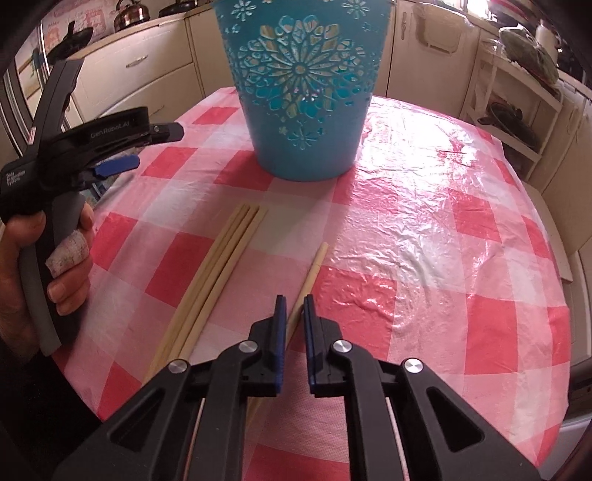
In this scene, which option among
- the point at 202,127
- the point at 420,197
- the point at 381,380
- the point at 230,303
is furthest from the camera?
the point at 202,127

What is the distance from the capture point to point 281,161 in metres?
0.175

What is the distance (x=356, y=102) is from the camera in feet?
0.429

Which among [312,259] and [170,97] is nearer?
[312,259]

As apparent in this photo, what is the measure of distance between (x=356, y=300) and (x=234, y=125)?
254mm

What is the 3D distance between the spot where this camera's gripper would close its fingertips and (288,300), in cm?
0.8

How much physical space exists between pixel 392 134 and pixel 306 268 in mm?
208

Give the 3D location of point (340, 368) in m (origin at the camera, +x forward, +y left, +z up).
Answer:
(0.071, -0.015, -0.043)

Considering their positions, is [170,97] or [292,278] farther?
[170,97]

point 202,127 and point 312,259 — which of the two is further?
point 202,127

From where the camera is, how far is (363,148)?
0.216m

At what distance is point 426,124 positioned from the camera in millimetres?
255

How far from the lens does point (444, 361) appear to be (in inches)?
3.97

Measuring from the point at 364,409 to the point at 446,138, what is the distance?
1.077 ft

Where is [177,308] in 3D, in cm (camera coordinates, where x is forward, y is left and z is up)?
(12.8, 7.7, -3.9)

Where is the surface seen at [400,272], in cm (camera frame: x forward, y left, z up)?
(13.8, -6.9, -1.6)

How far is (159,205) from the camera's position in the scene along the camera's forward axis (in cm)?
18.2

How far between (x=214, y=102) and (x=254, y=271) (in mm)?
323

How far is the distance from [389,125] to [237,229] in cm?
23.4

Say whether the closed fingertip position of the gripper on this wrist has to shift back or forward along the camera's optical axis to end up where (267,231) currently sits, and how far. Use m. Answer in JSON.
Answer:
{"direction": "forward", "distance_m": 0.031}

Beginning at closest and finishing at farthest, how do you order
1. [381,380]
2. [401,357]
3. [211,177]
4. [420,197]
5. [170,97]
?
1. [381,380]
2. [401,357]
3. [420,197]
4. [211,177]
5. [170,97]

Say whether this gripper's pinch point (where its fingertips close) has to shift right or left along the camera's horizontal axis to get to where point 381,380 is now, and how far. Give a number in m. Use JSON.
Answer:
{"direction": "right", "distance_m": 0.028}

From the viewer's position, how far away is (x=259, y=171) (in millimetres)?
199

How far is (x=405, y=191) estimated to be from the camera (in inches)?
7.07

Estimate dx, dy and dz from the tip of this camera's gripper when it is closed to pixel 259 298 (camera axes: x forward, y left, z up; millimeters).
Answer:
(4, 23, 6)

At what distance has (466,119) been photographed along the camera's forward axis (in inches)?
25.73

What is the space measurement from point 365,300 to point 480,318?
8.7 cm
